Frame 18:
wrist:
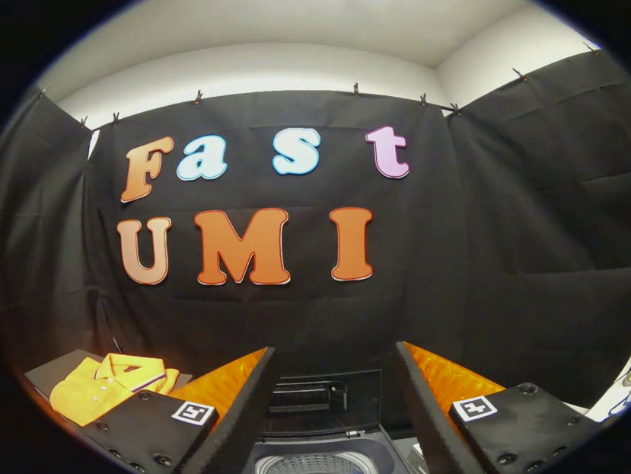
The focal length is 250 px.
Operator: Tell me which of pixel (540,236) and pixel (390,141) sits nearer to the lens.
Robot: pixel (540,236)
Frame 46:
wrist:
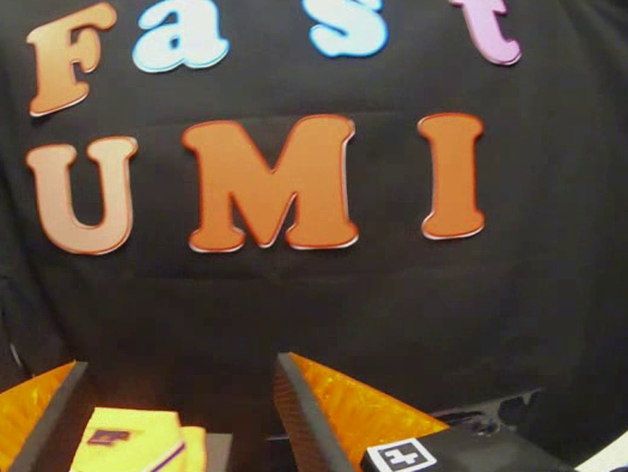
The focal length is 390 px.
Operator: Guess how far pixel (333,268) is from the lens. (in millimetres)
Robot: 868 mm
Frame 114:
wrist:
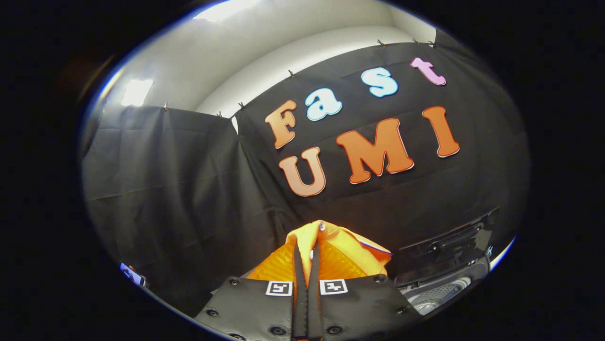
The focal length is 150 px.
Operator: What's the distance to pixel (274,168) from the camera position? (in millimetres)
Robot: 1133 mm
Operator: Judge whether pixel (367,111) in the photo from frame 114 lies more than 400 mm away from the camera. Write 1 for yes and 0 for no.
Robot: 1
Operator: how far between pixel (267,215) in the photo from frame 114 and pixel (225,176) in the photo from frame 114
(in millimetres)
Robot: 444 mm
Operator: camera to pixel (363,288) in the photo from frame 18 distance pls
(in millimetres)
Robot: 914 mm
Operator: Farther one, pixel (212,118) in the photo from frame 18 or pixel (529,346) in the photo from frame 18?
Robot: pixel (212,118) in the photo from frame 18
